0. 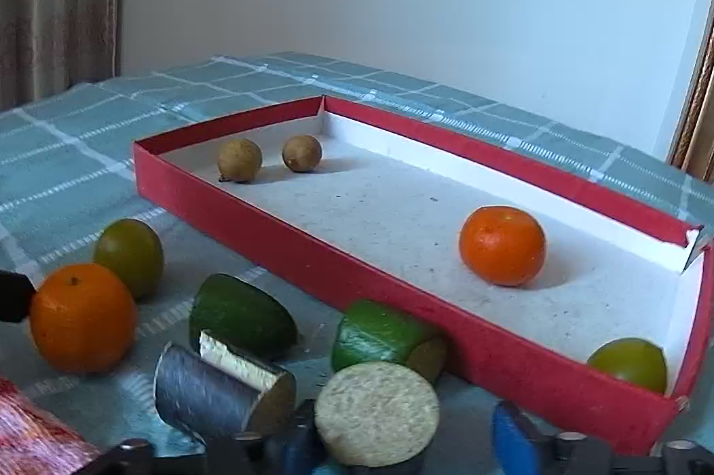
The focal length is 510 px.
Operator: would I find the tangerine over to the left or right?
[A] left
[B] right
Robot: [B]
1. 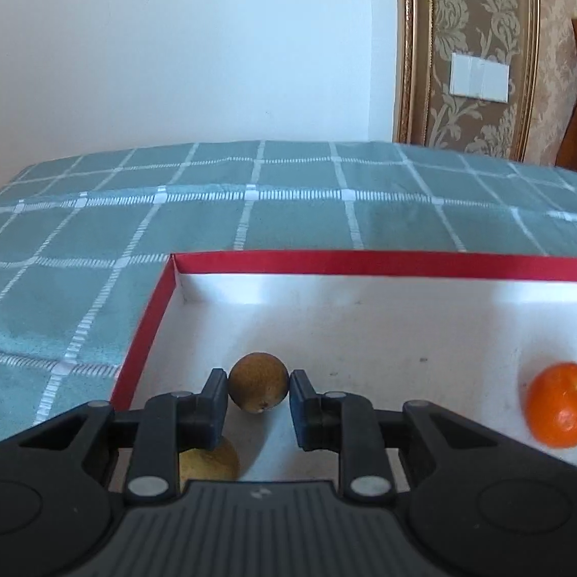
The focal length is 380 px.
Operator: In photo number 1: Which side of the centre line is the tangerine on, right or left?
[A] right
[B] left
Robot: [A]
